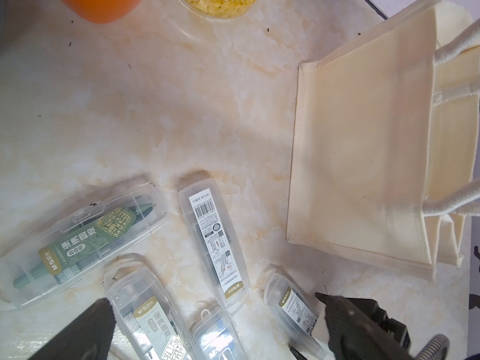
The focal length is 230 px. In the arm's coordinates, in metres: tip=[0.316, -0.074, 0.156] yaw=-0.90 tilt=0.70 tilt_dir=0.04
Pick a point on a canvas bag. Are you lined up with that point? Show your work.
Canvas bag: at (384, 190)
Going straight down, the gripper lands at: (152, 251)
Gap right in the picture ~ 0.201 m
Gap up in the picture ~ 0.057 m
Picture right, in the arm's axes = (cos(yaw), sin(yaw)) = (cos(-0.90), sin(-0.90)) = (0.622, -0.783)
Picture up, in the arm's axes = (-sin(yaw), cos(yaw)) = (0.783, 0.622)
Move = gap right * picture right + gap up * picture up = 0.201 * (0.622, -0.783) + 0.057 * (0.783, 0.622) = (0.170, -0.122) m
New position = tip + move = (0.316, -0.074) + (0.170, -0.122) = (0.486, -0.196) m
Distance to move = sqrt(0.170**2 + (-0.122)**2) = 0.209 m
Lined up (within 0.02 m)? 0.209 >= 0.02, so no
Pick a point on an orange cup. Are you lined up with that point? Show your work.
Orange cup: at (97, 6)
Going straight down, the gripper lands at: (152, 251)
Gap right in the picture ~ -0.055 m
Gap up in the picture ~ 0.197 m
Picture right, in the arm's axes = (cos(yaw), sin(yaw)) = (cos(-0.90), sin(-0.90)) = (0.622, -0.783)
Picture up, in the arm's axes = (-sin(yaw), cos(yaw)) = (0.783, 0.622)
Move = gap right * picture right + gap up * picture up = -0.055 * (0.622, -0.783) + 0.197 * (0.783, 0.622) = (0.120, 0.166) m
New position = tip + move = (0.316, -0.074) + (0.120, 0.166) = (0.436, 0.092) m
Distance to move = sqrt(0.120**2 + 0.166**2) = 0.205 m
Lined up (within 0.02 m)? 0.205 >= 0.02, so no
